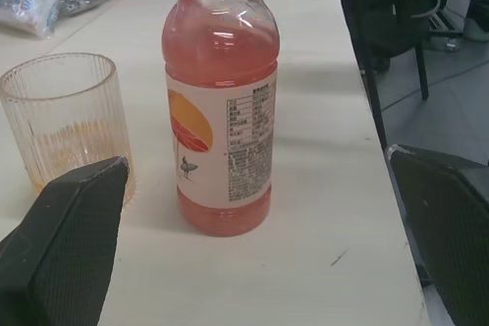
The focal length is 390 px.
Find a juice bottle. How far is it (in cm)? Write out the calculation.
Location: (220, 32)
Edges: (166, 64), (276, 64)
Size in pixels = 276 − 166 = 110 px
Real size ≈ 5.6 cm
Distance from the camera = focal length × real size / size in pixels = 390 × 5.6 / 110 = 19.9 cm
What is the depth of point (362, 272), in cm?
21.6
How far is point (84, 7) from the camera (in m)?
0.625
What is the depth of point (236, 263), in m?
0.224
